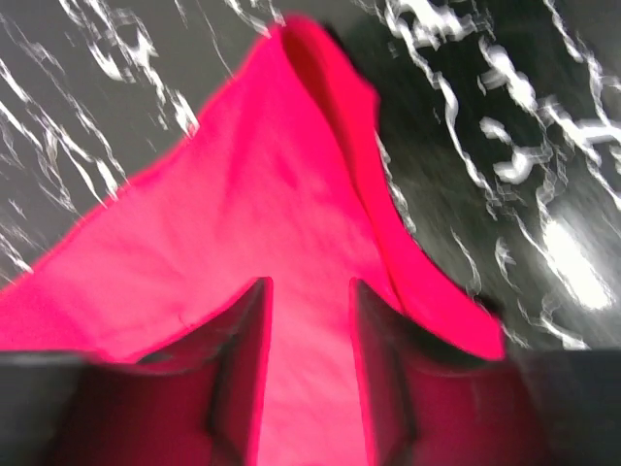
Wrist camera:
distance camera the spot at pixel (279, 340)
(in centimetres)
30.2cm.
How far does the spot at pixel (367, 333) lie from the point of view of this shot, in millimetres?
105mm.
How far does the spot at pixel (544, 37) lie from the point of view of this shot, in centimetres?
16.0cm.
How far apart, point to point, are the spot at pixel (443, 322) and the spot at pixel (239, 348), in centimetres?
18.1cm.
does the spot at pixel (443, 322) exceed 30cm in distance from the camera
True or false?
False.
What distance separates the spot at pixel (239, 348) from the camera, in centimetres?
8.5cm.
